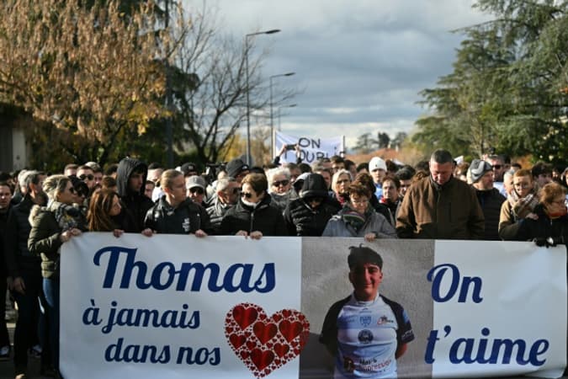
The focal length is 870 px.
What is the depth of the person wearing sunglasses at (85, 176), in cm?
1140.6
